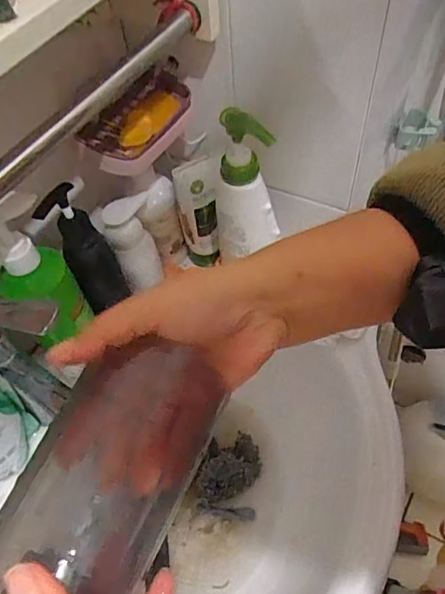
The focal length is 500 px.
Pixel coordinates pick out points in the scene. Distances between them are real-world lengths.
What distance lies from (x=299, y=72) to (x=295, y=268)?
384 mm

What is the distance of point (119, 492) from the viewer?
10.66 inches

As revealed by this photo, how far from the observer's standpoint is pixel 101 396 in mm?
280

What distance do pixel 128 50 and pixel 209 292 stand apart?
39.1 centimetres

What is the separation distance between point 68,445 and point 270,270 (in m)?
0.146

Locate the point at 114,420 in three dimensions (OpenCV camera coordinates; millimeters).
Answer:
(-62, 71, 281)

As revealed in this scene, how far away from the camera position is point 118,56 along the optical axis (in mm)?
538

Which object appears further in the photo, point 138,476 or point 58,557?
point 138,476

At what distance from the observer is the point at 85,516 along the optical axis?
25.9cm

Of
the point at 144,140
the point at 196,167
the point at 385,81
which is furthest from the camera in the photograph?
the point at 385,81

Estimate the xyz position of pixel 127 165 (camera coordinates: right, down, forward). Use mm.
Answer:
(-88, -122, 472)

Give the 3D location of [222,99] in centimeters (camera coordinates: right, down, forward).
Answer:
(0.0, -20.0, 52.0)

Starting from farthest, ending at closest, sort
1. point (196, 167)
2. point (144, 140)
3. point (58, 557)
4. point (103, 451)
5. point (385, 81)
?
point (385, 81) > point (196, 167) > point (144, 140) > point (103, 451) > point (58, 557)

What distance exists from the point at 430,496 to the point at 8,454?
1.102 m

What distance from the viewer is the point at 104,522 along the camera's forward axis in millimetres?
261

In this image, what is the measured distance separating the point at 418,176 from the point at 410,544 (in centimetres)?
121.1

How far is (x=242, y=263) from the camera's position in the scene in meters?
0.278

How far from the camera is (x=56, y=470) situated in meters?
0.261

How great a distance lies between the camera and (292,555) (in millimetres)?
505

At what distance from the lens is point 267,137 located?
433 millimetres

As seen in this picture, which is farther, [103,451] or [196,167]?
[196,167]

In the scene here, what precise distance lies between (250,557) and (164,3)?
0.551 m

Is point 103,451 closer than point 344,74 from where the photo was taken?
Yes
